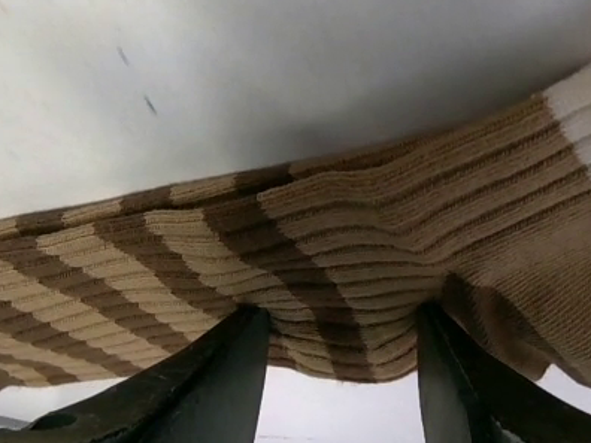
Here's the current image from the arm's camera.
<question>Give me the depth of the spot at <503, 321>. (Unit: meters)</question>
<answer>0.132 meters</answer>
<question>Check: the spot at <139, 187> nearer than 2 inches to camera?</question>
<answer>no</answer>
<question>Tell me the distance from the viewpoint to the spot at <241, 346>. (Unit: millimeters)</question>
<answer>122 millimeters</answer>
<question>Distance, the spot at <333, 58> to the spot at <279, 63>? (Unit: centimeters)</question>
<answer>0.8 centimeters</answer>
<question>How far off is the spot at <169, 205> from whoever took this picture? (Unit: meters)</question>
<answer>0.114 meters</answer>
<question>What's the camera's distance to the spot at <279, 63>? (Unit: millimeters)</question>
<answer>85 millimeters</answer>
